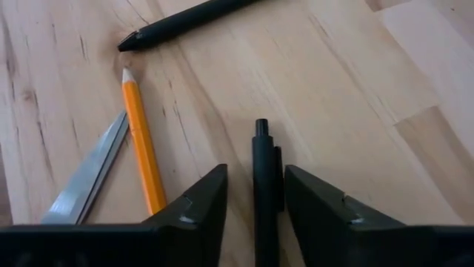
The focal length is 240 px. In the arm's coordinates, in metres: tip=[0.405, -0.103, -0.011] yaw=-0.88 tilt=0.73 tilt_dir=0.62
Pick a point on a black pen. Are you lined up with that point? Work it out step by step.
Black pen: at (264, 185)
Spot straight below the gripper: (260, 177)
Gap right in the picture ≈ 0.000 m
Gap up in the picture ≈ -0.004 m
Picture right, in the arm's axes = (cos(yaw), sin(yaw)) = (cos(-0.88), sin(-0.88)) = (0.637, -0.771)
Picture up, in the arm's axes = (-sin(yaw), cos(yaw)) = (0.771, 0.637)
Move = gap right × picture right + gap up × picture up = 0.000 × (0.637, -0.771) + (-0.004) × (0.771, 0.637) = (-0.003, -0.003) m
Target = tip + move = (0.405, -0.103) + (-0.003, -0.003) = (0.402, -0.106) m
Length of the move = √((-0.003)² + (-0.003)²) = 0.004 m
Lined up (within 0.02 m)? 0.004 < 0.02, so yes
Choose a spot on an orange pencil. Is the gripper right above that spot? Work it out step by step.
Orange pencil: at (141, 144)
Spot straight below the gripper: (260, 177)
Gap right in the picture ≈ -0.054 m
Gap up in the picture ≈ 0.012 m
Picture right, in the arm's axes = (cos(yaw), sin(yaw)) = (cos(-0.88), sin(-0.88)) = (0.637, -0.771)
Picture up, in the arm's axes = (-sin(yaw), cos(yaw)) = (0.771, 0.637)
Move = gap right × picture right + gap up × picture up = -0.054 × (0.637, -0.771) + 0.012 × (0.771, 0.637) = (-0.025, 0.049) m
Target = tip + move = (0.405, -0.103) + (-0.025, 0.049) = (0.380, -0.054) m
Length of the move = √((-0.025)² + 0.049²) = 0.055 m
Lined up (within 0.02 m)? 0.055 ≥ 0.02, so no
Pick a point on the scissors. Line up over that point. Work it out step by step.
Scissors: at (84, 182)
Spot straight below the gripper: (260, 177)
Gap right in the picture ≈ -0.076 m
Gap up in the picture ≈ -0.004 m
Picture right, in the arm's axes = (cos(yaw), sin(yaw)) = (cos(-0.88), sin(-0.88)) = (0.637, -0.771)
Picture up, in the arm's axes = (-sin(yaw), cos(yaw)) = (0.771, 0.637)
Move = gap right × picture right + gap up × picture up = -0.076 × (0.637, -0.771) + (-0.004) × (0.771, 0.637) = (-0.051, 0.056) m
Target = tip + move = (0.405, -0.103) + (-0.051, 0.056) = (0.354, -0.047) m
Length of the move = √((-0.051)² + 0.056²) = 0.076 m
Lined up before moving (within 0.02 m)? 0.076 ≥ 0.02, so no
